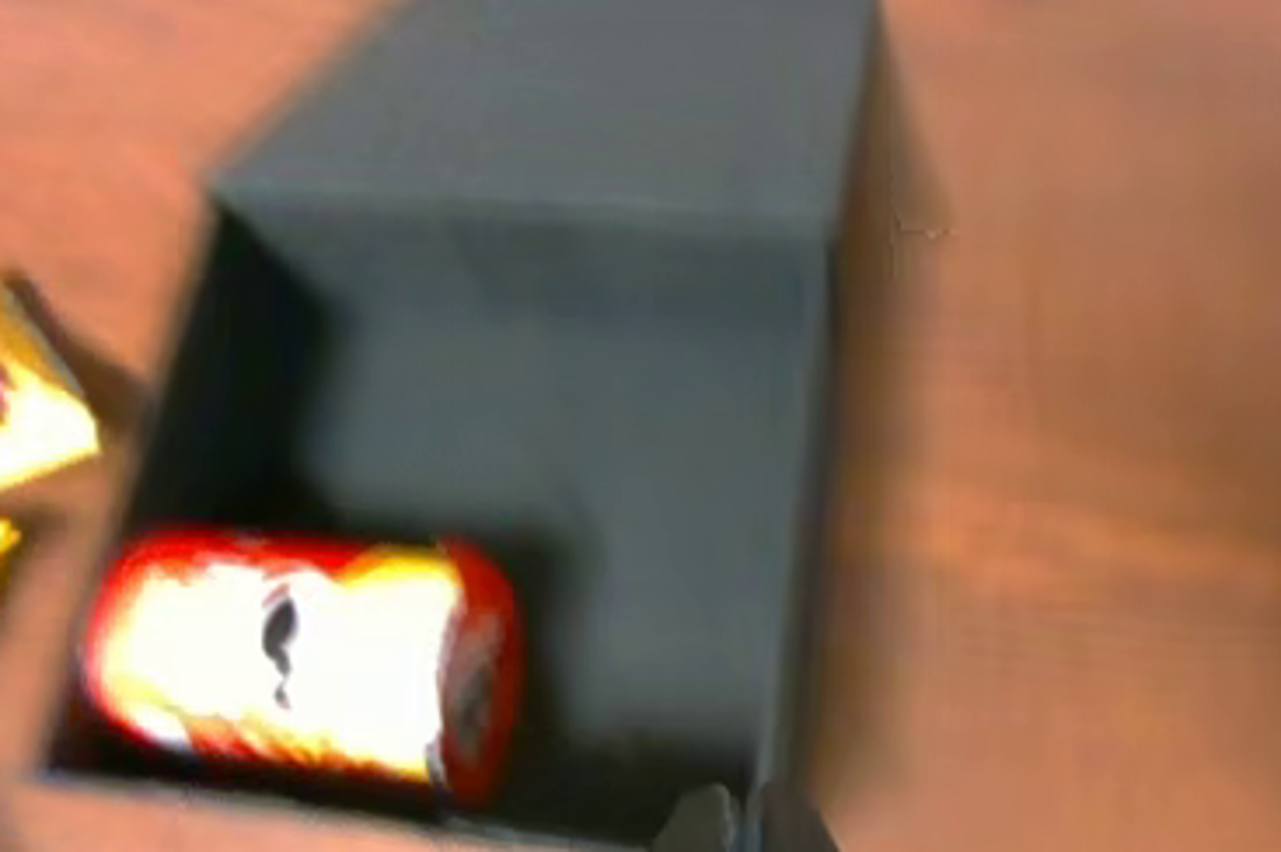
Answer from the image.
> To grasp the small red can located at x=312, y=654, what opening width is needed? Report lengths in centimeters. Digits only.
6
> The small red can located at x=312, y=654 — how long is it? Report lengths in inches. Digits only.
5
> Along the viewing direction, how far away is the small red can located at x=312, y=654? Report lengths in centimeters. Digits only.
30
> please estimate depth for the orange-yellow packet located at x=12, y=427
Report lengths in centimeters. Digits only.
39
